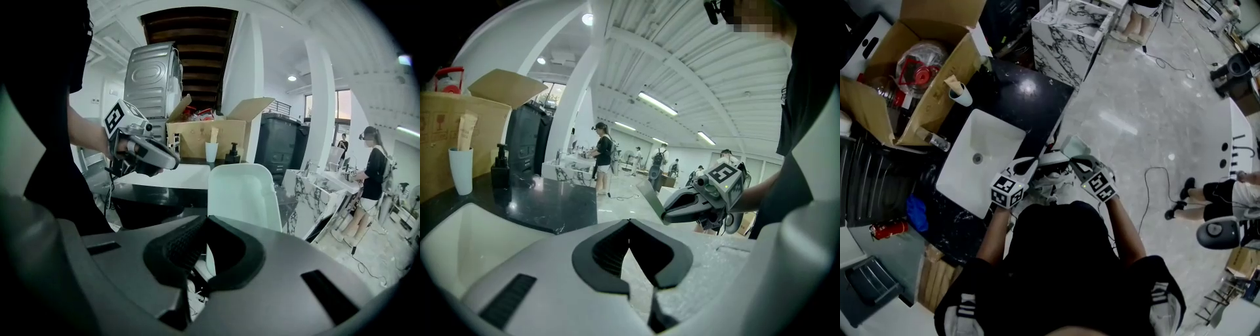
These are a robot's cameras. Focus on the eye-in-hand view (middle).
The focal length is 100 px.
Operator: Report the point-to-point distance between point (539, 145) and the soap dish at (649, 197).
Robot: 5.1 feet
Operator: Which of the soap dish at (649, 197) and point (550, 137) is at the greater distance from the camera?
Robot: point (550, 137)
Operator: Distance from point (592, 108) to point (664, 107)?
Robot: 10.4 feet
